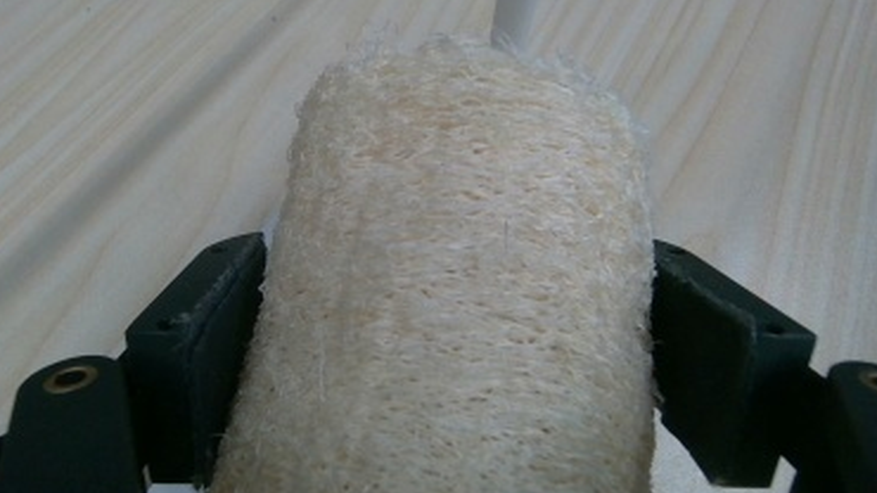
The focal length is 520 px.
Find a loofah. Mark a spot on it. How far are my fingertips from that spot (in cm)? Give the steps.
Where the fingertips would meet: pixel (437, 269), depth ≈ 11.4 cm
Loofah: pixel (461, 295), depth ≈ 6.3 cm
Forward = object depth − fingertip depth = 6.3 − 11.4 = -5.1 cm
Right of the fingertips ≈ -0.1 cm
Down from the fingertips ≈ 0.0 cm
Total distance = √(forward² + right² + down²) = √((-5.1)² + (-0.1)² + 0.0²) = 5.1 cm
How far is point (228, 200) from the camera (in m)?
0.148
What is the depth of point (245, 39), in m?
0.176
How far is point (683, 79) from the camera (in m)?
0.165
